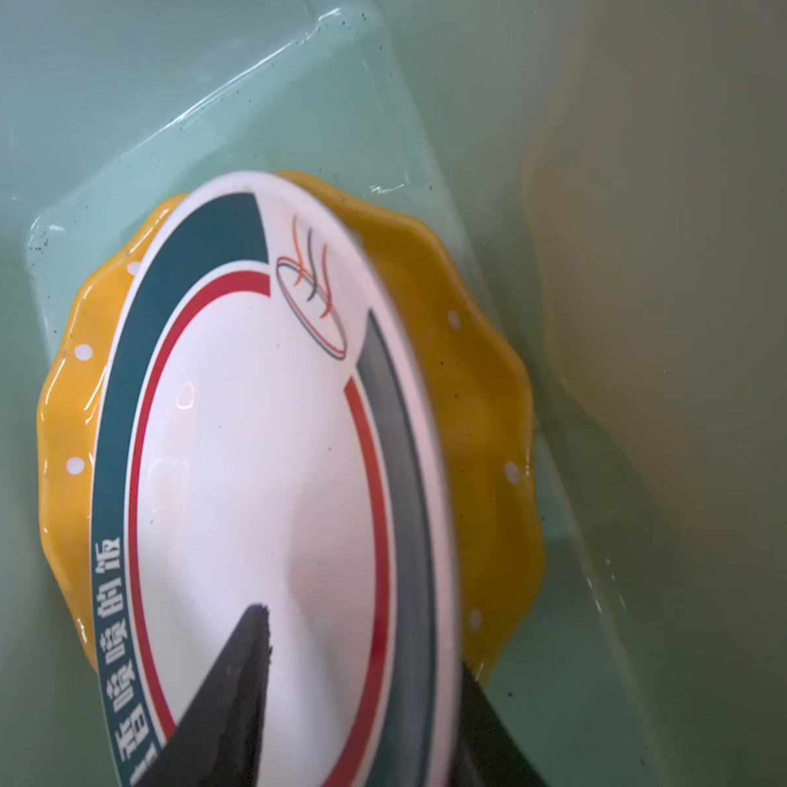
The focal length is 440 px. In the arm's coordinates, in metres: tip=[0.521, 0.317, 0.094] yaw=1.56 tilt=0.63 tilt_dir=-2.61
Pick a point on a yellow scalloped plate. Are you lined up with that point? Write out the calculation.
Yellow scalloped plate: pixel (469, 364)
Spot straight below the gripper: (330, 627)
Gap right in the image ≈ 0.027 m
Gap up in the image ≈ 0.055 m
Image right, in the arm's axes = (cos(yaw), sin(yaw)) = (cos(1.56), sin(1.56)) = (0.011, 1.000)
Image up, in the arm's axes = (-sin(yaw), cos(yaw)) = (-1.000, 0.011)
Move = gap right × image right + gap up × image up = 0.027 × (0.011, 1.000) + 0.055 × (-1.000, 0.011) = (-0.055, 0.028) m
New position = tip + move = (0.521, 0.317) + (-0.055, 0.028) = (0.466, 0.345) m
Distance to move = √((-0.055)² + 0.028²) = 0.062 m
Lined up (within 0.02 m)? 0.062 ≥ 0.02, so no
